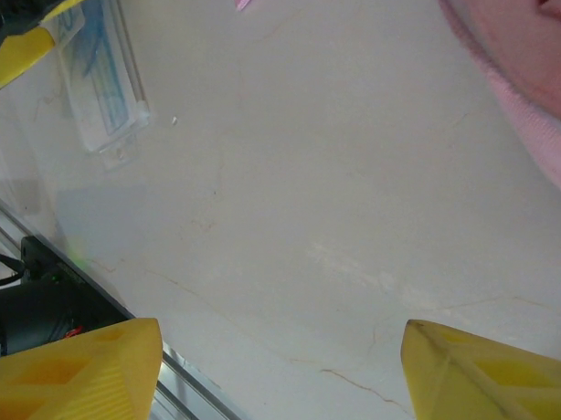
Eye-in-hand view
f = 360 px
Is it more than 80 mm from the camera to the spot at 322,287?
Yes
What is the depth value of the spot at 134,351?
7.9 cm
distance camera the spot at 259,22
18.7 cm
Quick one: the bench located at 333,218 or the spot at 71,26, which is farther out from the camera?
The spot at 71,26
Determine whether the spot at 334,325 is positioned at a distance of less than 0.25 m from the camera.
Yes
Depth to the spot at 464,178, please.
14.2 cm
